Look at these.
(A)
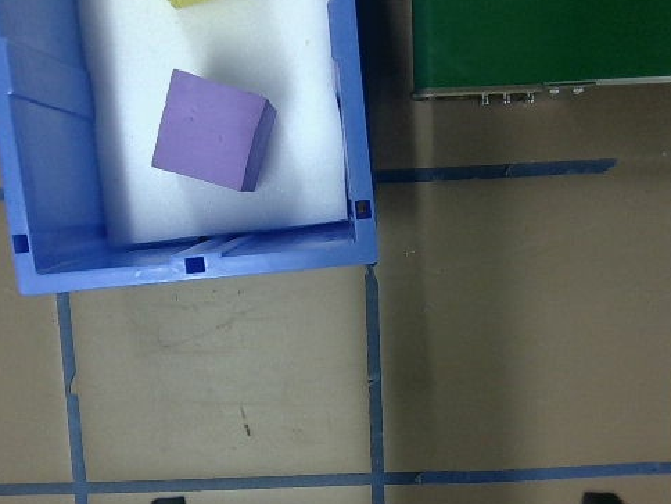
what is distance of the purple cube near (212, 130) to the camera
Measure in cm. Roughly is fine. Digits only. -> 40
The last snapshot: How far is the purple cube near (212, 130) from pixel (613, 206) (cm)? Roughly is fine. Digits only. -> 30
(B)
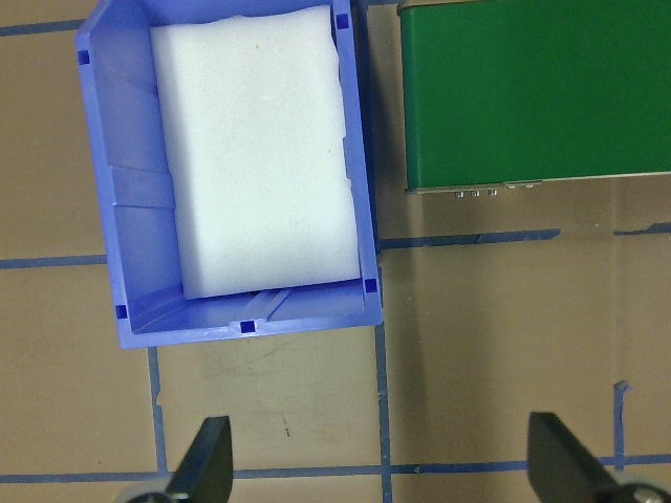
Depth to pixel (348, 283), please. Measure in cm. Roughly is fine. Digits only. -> 47
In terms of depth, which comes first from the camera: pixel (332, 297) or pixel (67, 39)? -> pixel (332, 297)
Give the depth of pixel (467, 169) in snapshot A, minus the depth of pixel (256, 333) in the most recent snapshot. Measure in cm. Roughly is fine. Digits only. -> 12
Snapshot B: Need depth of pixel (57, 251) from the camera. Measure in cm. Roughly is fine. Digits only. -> 52
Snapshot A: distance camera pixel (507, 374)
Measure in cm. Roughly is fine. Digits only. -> 50
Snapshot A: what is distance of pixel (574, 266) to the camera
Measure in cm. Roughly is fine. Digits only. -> 49
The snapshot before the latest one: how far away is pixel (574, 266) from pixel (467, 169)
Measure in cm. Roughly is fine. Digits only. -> 11
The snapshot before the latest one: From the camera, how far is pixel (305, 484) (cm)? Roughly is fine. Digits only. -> 51
